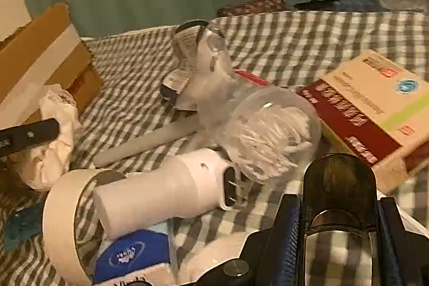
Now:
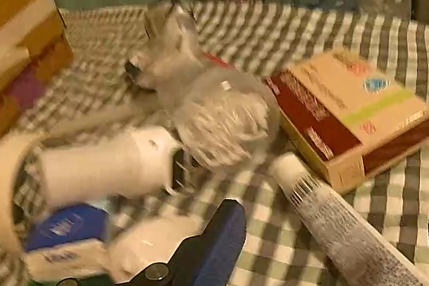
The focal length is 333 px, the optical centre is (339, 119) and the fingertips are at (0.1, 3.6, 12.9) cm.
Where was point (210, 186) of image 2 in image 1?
[261, 198]
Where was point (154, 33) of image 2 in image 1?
[183, 55]
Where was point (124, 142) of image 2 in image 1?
[176, 167]
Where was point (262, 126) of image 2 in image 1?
[305, 136]
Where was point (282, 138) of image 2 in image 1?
[324, 146]
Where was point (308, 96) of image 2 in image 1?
[345, 103]
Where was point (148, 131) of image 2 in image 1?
[198, 155]
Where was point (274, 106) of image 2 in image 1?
[314, 116]
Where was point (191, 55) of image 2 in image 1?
[225, 74]
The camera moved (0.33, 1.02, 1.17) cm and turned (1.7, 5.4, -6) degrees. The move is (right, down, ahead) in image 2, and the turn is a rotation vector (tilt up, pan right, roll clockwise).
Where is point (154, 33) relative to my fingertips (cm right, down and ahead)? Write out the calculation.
Match in image 1: (183, 55)
Lens distortion: too large to triangulate
Depth by eye ≈ 27.6 cm
Right of the camera ≈ -17.8 cm
Down from the camera ≈ -8.2 cm
Offset = (right, down, depth) - fingertips = (-17.8, -8.2, 27.6) - (0.1, 3.6, 12.9) = (-17.9, -11.8, 14.7) cm
Between the fingers? no
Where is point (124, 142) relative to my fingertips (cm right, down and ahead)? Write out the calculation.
Match in image 1: (176, 167)
Lens distortion: significant, but it mostly cancels in the depth
Without the rotation = (176, 167) rotated by (-1.7, -5.4, 6) degrees = (129, 160)
Shift in y = 160 - 142 = 18 px
Pixels from centre = 160 - 119 = 41 px
Depth = (focal length * move down - pixels from centre * move ahead) / shift = (333 * 1.02 - 41 * 1.17) / 18 = (339.66 - 47.97) / 18 = 291.69 / 18 = 16.2 cm
Right of the camera ≈ -12.3 cm
Down from the camera ≈ 1.3 cm
Offset = (right, down, depth) - fingertips = (-12.3, 1.3, 16.2) - (0.1, 3.6, 12.9) = (-12.4, -2.3, 3.3) cm
Between the fingers? no
